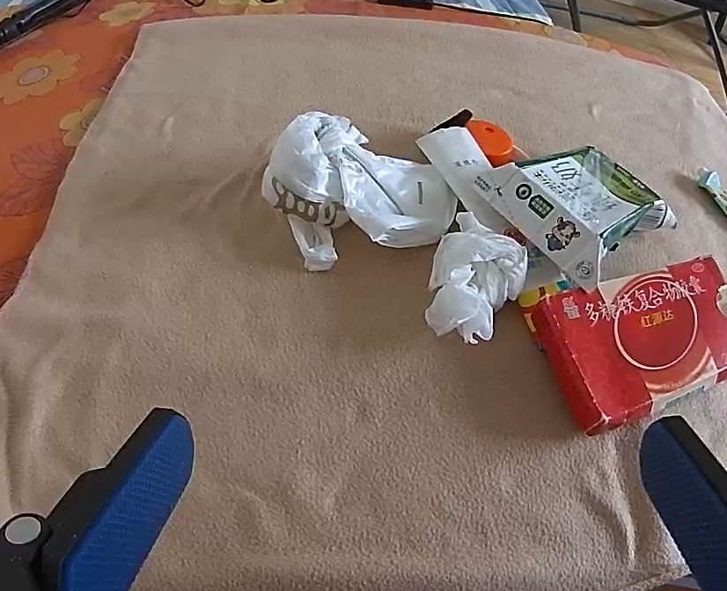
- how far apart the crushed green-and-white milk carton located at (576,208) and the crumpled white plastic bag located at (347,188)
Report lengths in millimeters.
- 134 millimeters.
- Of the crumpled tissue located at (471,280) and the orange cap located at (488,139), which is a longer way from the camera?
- The orange cap.
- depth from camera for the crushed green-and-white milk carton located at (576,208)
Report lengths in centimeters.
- 29.6 centimeters.
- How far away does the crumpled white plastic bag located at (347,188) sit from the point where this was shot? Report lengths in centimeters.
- 30.1 centimeters.
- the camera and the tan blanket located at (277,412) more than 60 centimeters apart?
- No.
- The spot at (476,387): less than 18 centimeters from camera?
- No.
